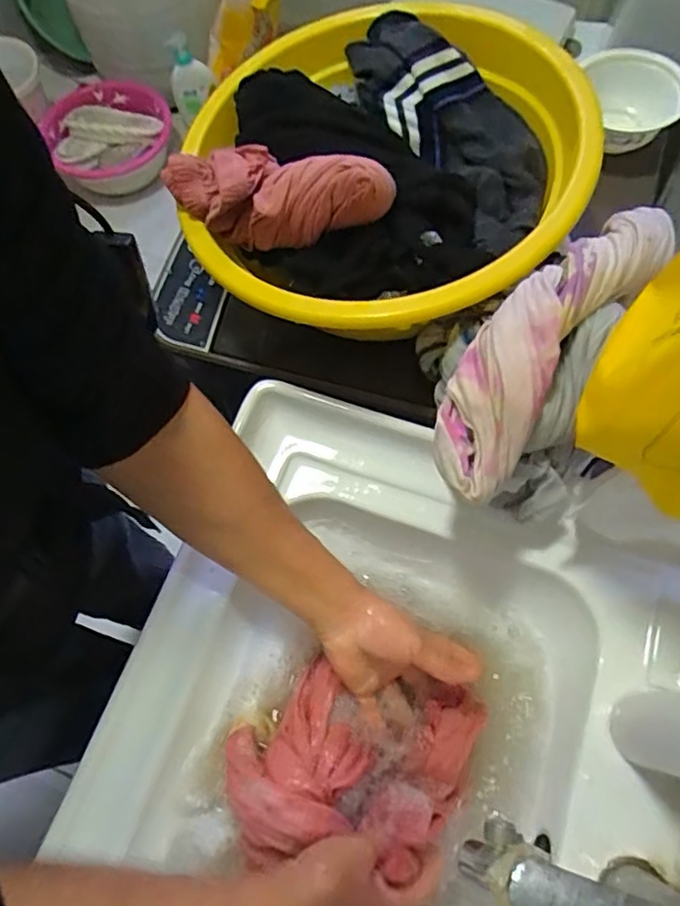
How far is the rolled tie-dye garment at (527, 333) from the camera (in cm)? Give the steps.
Endpoints: (635, 208), (467, 501)
Physical size ~ 25.2 cm
Apparent size = sqrt((635 - 467)**2 + (501 - 208)**2) = 338 px
Focal length ~ 610 px
Distance from the camera = focal length * physical size / apparent size = 610 * 25.2 / 338 = 45.5 cm
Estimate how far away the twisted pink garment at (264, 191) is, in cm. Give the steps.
Endpoints: (163, 185), (396, 185)
Physical size ~ 19.4 cm
Apparent size = 396 - 163 = 233 px
Distance from the camera = focal length * physical size / apparent size = 610 * 19.4 / 233 = 50.8 cm
